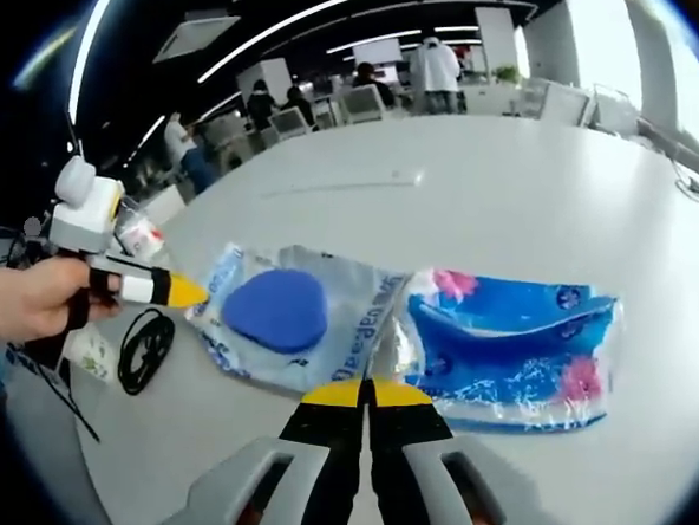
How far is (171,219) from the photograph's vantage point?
2.095 feet

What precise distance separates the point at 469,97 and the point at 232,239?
2.955m

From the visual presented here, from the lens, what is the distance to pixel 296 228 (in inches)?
12.37

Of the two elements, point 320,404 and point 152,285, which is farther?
point 152,285

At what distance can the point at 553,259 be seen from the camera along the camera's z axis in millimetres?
164

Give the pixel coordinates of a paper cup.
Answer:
[87, 351]

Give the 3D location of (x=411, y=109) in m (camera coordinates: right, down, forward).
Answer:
(0.705, -1.806, 2.473)

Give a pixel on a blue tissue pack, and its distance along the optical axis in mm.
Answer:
(515,348), 108 mm

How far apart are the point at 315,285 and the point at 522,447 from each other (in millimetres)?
186

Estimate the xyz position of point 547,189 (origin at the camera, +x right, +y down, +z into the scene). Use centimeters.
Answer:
(25.9, -9.9, 24.3)

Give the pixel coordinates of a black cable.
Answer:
(142, 348)

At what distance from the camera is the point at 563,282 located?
14.5 cm

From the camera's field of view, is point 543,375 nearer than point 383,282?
Yes

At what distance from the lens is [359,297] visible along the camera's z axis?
183 mm

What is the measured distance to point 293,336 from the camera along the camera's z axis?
16.9 cm

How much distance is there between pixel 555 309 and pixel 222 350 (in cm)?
25.5

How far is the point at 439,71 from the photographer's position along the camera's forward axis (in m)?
1.834

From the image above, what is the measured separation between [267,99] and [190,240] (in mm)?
3317

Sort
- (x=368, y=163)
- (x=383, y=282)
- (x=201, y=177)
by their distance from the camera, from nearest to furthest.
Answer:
1. (x=383, y=282)
2. (x=368, y=163)
3. (x=201, y=177)

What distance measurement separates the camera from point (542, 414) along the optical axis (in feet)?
0.275
